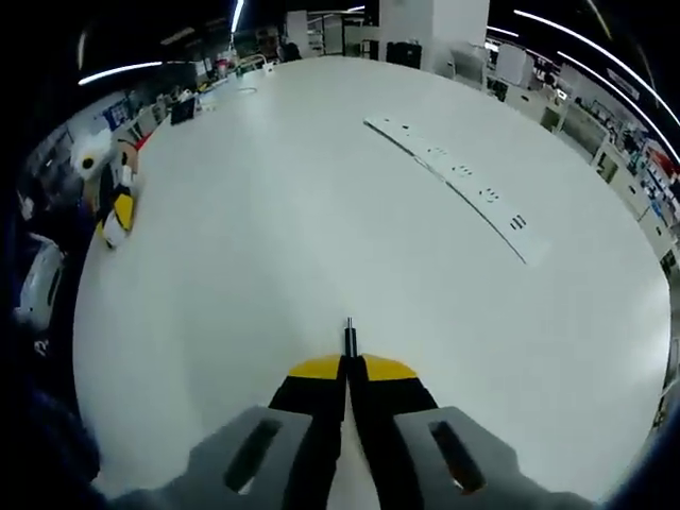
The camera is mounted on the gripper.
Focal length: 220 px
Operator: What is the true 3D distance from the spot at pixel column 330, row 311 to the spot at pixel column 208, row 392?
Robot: ~10.5 centimeters
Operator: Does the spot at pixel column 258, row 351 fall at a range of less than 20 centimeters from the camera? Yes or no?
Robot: yes
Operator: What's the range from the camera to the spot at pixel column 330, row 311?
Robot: ~14.2 centimeters
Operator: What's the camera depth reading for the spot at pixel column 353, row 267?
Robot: ~16.0 centimeters
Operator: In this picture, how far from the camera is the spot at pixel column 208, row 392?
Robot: ~10.8 centimeters
